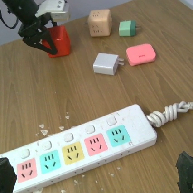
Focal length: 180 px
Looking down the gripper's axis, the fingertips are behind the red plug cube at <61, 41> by 16.6 in.
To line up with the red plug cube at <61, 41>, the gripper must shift left.
